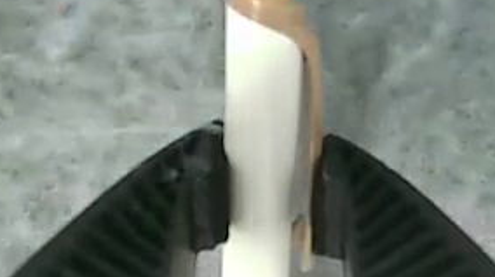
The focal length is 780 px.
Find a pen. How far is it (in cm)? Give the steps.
Location: (267, 135)
Edge pixels: (231, 174), (311, 176)
Size in pixels = √((311 − 231)² + (176 − 174)²) = 80 px
Physical size ≈ 1.3 cm
Distance from the camera = focal length × physical size / size in pixels = 780 × 1.3 / 80 = 12.7 cm
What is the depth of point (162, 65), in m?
0.130
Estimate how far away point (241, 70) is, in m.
0.116
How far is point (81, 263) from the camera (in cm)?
9.5
